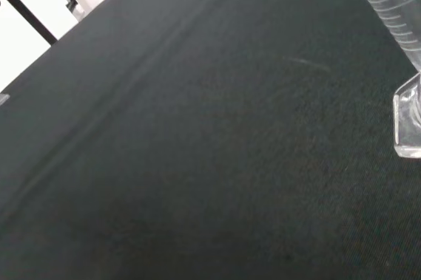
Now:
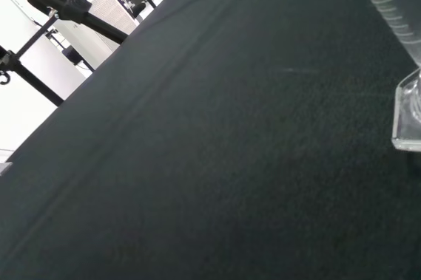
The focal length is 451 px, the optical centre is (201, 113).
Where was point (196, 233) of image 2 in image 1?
[214, 200]
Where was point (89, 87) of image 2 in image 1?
[87, 29]
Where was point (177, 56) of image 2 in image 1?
[185, 18]
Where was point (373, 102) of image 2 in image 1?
[377, 111]
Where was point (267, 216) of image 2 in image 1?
[279, 196]
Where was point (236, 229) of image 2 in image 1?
[251, 202]
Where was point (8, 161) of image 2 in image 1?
[4, 93]
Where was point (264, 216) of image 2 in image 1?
[276, 195]
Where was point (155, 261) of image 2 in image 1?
[175, 218]
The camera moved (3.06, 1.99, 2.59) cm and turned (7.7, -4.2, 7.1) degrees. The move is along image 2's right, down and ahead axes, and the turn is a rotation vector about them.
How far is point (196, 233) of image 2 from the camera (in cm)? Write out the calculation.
In image 1: (214, 200)
Lens distortion: small
Without the rotation = (214, 200) rotated by (-7.7, 4.2, -7.1) degrees = (263, 261)
Disparity in x = 263 − 196 = 67 px
Pixels from centre = 263 − 201 = 62 px
Depth = (focal length × move right − pixels from centre × move ahead) ÷ disparity = (451 × 3.06 − 62 × 2.59) ÷ 67 = (1380.06 − 160.58) ÷ 67 = 1219.48 ÷ 67 = 18.2 cm
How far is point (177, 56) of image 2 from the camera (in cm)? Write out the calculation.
In image 1: (185, 18)
Lens distortion: small
Without the rotation = (185, 18) rotated by (-7.7, 4.2, -7.1) degrees = (210, 80)
Disparity in x = 210 − 177 = 33 px
Pixels from centre = 210 − 201 = 9 px
Depth = (focal length × move right − pixels from centre × move ahead) ÷ disparity = (451 × 3.06 − 9 × 2.59) ÷ 33 = (1380.06 − 23.31) ÷ 33 = 1356.75 ÷ 33 = 41.1 cm
